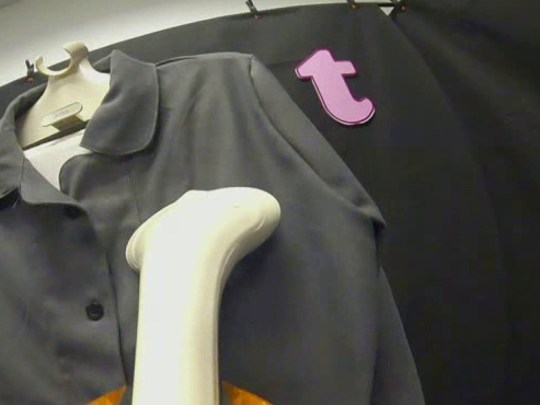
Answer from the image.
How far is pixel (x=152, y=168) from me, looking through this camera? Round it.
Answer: 28 cm
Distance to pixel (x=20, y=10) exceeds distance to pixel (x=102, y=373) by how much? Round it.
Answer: 121 cm
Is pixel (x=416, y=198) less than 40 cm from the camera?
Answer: nope
